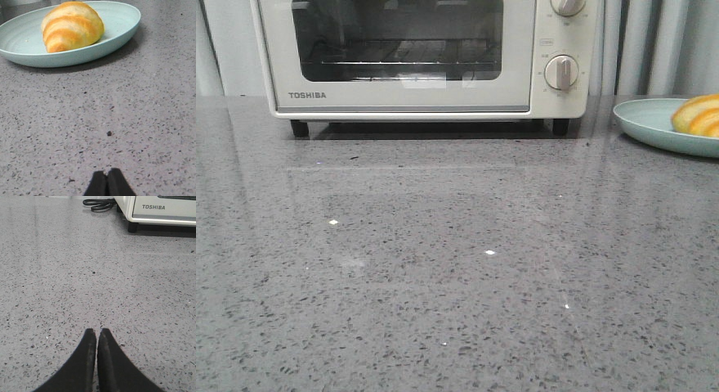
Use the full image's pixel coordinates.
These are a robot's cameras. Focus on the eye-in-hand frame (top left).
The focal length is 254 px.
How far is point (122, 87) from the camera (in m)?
0.26
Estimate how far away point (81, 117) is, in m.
0.22
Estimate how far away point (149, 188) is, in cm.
15.8
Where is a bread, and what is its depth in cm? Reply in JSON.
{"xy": [72, 26], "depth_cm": 31.4}
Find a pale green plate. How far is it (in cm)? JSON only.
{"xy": [18, 44], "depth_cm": 37.4}
